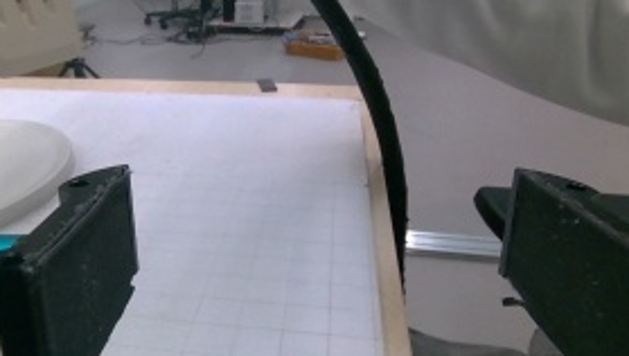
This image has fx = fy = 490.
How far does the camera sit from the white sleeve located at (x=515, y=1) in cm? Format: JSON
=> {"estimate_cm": 32.6}
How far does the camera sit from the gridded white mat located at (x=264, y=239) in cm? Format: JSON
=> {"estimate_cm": 32.7}
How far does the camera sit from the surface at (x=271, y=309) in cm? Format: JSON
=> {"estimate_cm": 27.0}
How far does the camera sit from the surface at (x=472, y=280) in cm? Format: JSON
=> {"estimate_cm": 134.0}
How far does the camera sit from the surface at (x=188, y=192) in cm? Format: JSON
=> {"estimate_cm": 37.4}
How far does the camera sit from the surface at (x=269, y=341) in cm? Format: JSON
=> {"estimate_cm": 25.0}
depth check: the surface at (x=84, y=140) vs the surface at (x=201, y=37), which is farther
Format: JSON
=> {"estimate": "surface at (x=201, y=37)"}
